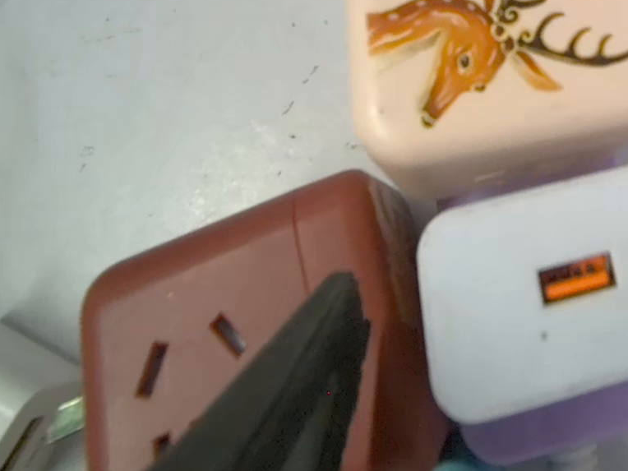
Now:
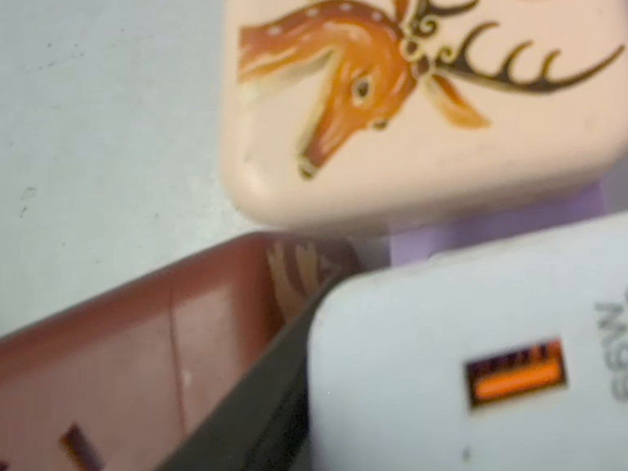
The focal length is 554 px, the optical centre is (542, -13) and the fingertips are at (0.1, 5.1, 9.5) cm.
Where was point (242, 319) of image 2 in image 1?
[354, 235]
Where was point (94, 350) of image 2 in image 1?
[233, 255]
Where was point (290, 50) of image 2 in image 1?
[407, 31]
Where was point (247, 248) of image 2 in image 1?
[351, 181]
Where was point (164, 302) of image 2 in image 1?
[289, 219]
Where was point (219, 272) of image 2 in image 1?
[333, 197]
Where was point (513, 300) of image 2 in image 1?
[572, 224]
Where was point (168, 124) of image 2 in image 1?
[217, 96]
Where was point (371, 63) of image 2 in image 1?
[469, 42]
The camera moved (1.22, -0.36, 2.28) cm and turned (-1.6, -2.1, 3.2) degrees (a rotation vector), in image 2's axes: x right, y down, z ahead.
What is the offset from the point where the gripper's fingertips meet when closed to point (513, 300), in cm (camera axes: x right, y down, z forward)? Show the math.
In image 1: (572, 224)
Lens distortion: small
Corrected for the turn = (572, 224) rotated by (1.6, 2.1, -3.2) degrees = (605, 204)
Parallax in y = 204 − 300 = -96 px
Pixels from centre = 204 − (-13) = 217 px
Depth = (focal length × move down − pixels from centre × move ahead) / parallax = (554 × (-0.36) − 217 × 2.28) / (-96) = (-199.44 − 494.76) / (-96) = -694.2 / (-96) = 7.2 cm
Right of the camera ≈ -0.4 cm
Down from the camera ≈ 3.8 cm
Offset = (right, down, depth) − fingertips = (-0.4, 3.8, 7.2) − (0.1, 5.1, 9.5) = (-0.5, -1.3, -2.3) cm
Would closing now pinch that exact spot? no
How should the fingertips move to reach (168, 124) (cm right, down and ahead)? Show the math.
In image 1: (217, 96)
Lens distortion: small
Corrected for the turn = (217, 96) rotated by (1.6, 2.1, -3.2) degrees = (251, 95)
Parallax in x = 251 − 168 = 83 px
Pixels from centre = 251 − 542 = -291 px
Depth = (focal length × move right − pixels from centre × move ahead) / parallax = (554 × 1.22 − (-291) × 2.28) / 83 = (675.88 − (-663.48)) / 83 = 1339.36 / 83 = 16.1 cm
Right of the camera ≈ -10.9 cm
Down from the camera ≈ 3.7 cm
Offset = (right, down, depth) − fingertips = (-10.9, 3.7, 16.1) − (0.1, 5.1, 9.5) = (-11.0, -1.4, 6.6) cm
Would closing now pinch that exact spot? no
